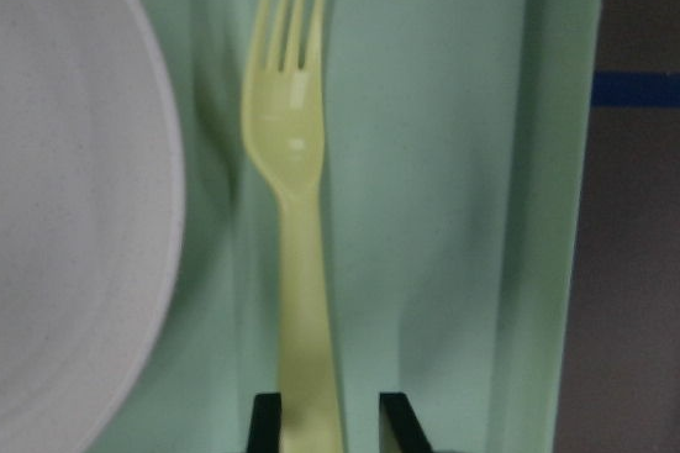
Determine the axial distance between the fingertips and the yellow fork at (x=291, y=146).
0.6 cm forward.
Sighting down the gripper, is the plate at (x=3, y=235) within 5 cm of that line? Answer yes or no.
No
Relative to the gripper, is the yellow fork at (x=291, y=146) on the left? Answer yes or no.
Yes
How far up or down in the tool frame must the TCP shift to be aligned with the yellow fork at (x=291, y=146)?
7.9 cm up.
